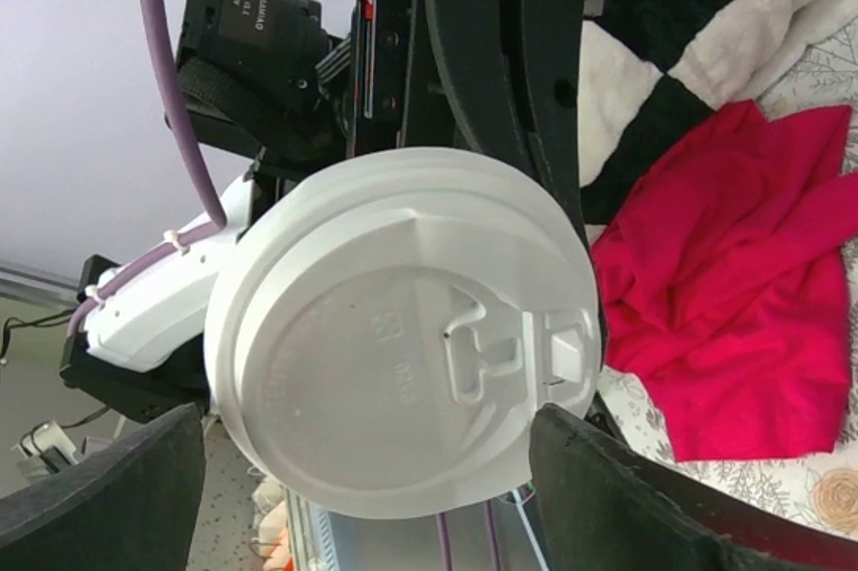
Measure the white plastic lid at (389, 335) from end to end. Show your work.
Actual span ≈ 7.9 cm
Edge pixels: (206, 370), (596, 297)
Span in pixels = √((596 - 206)² + (370 - 297)²) = 397 px
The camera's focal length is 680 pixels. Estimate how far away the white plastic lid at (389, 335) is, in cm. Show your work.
Distance from the camera = focal length · actual span / span in pixels = 680 · 7.9 / 397 = 13.5 cm
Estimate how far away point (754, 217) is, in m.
0.50
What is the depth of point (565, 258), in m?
0.13
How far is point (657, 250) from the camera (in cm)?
51.3
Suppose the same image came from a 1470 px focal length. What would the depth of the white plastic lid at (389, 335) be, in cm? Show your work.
Distance from the camera = focal length · actual span / span in pixels = 1470 · 7.9 / 397 = 29.3 cm
